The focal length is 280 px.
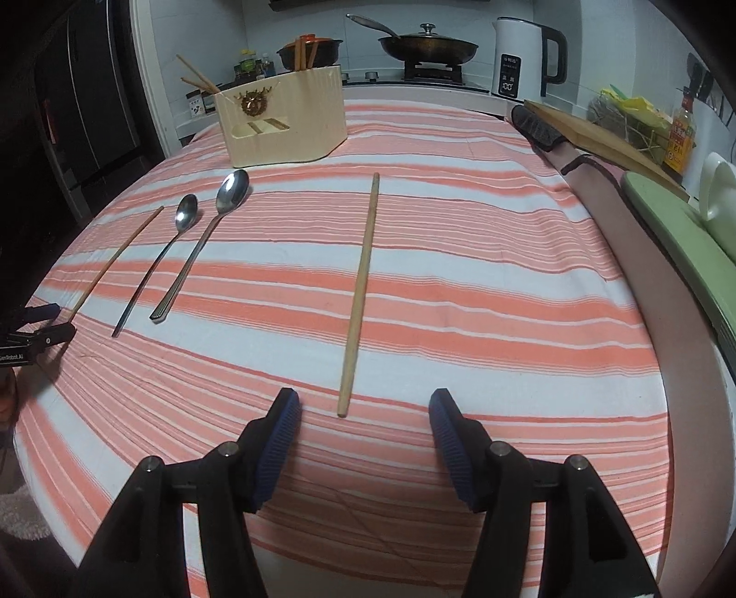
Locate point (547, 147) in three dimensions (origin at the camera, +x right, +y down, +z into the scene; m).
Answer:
(0.251, -0.231, 0.271)

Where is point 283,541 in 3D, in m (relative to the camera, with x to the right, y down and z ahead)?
(-0.033, 0.093, 0.087)

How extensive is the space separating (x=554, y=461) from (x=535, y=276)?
4.76 inches

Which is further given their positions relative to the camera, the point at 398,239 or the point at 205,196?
the point at 205,196

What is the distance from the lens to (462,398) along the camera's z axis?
4.87 inches

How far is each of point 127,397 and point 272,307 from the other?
0.12 meters

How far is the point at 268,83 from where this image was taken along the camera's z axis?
237 mm

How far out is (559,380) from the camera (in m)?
0.12

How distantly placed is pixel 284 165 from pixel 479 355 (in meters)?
0.33

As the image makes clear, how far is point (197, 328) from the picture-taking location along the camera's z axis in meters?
0.16

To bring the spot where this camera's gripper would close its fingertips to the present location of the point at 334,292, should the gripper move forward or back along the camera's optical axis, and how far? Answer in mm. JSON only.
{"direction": "forward", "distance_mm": 43}

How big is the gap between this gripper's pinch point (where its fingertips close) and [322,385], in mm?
22

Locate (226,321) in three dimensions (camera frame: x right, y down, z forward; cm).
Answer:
(-8.6, 0.3, 16.5)

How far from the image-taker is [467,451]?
0.251ft

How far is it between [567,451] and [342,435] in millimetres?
108

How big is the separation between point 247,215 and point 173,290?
10.5cm

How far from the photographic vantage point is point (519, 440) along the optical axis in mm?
106

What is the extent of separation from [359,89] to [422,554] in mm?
797

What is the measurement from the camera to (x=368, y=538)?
0.287 ft

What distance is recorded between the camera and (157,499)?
4.8cm

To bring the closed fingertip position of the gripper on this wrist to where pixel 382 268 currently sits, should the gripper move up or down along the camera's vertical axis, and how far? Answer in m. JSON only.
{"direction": "up", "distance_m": 0.069}

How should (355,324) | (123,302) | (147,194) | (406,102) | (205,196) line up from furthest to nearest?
(406,102) > (147,194) > (205,196) > (123,302) > (355,324)

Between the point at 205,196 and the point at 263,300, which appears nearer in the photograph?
the point at 263,300

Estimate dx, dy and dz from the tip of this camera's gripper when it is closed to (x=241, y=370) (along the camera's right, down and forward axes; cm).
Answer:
(-6.7, -0.8, 1.3)

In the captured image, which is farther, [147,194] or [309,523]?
[147,194]

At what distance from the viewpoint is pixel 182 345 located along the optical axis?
0.507 feet

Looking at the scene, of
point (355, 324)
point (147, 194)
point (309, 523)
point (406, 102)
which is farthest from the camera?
point (406, 102)
